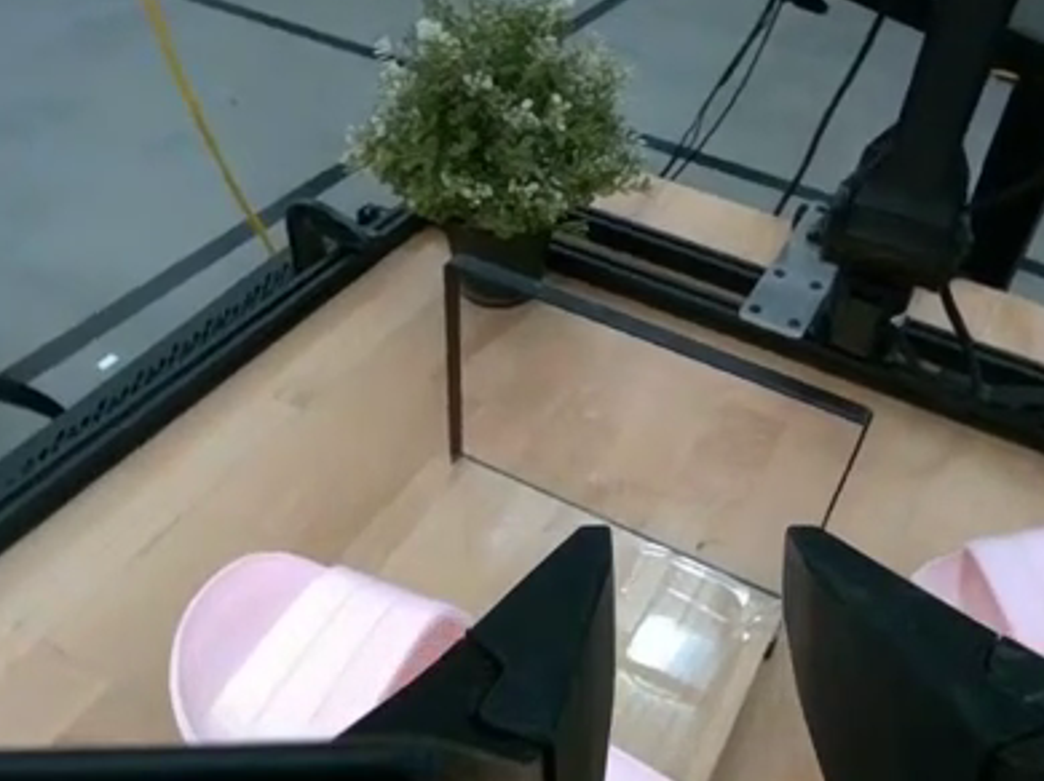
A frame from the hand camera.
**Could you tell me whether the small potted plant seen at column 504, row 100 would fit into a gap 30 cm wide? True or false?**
True.

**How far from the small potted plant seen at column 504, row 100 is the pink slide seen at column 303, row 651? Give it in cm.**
33.6

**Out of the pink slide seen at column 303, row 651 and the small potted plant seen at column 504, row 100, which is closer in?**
pink slide

